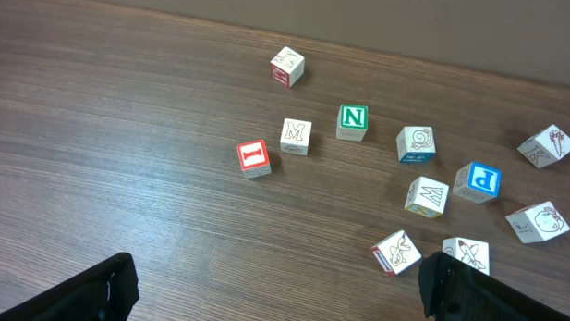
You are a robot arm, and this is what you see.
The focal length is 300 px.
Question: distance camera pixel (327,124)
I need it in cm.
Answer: approx. 36.3 centimeters

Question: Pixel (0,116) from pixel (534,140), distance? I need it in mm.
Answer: approx. 641 millimeters

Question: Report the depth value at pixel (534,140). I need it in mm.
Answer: approx. 319 millimeters

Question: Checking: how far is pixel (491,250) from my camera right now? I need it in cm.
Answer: approx. 30.5 centimeters

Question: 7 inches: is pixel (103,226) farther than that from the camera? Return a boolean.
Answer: true

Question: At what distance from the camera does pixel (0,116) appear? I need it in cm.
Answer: approx. 38.4 centimeters

